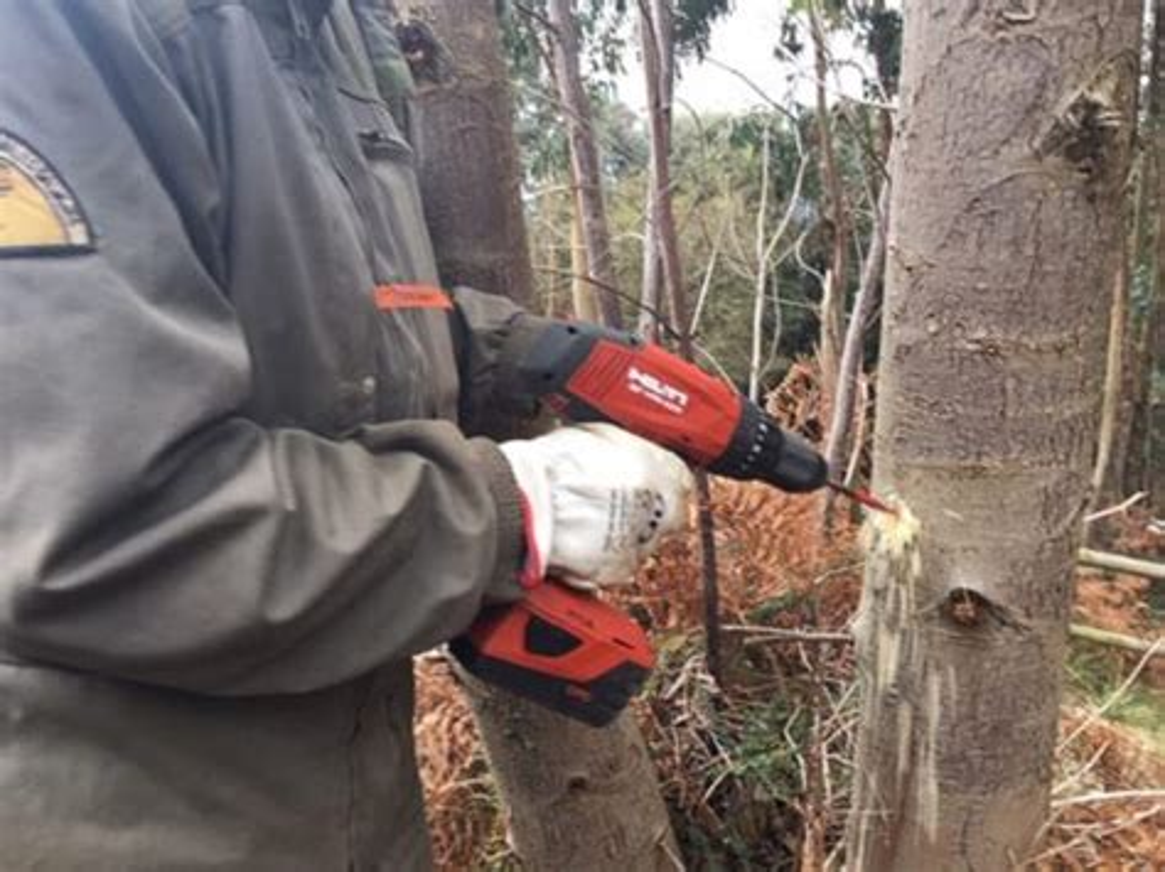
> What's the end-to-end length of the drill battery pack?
12.4 cm
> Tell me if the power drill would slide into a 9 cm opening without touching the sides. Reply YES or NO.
NO
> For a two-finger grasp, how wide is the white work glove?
10.4 cm
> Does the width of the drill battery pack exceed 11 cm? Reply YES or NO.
NO
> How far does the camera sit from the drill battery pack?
100.6 cm
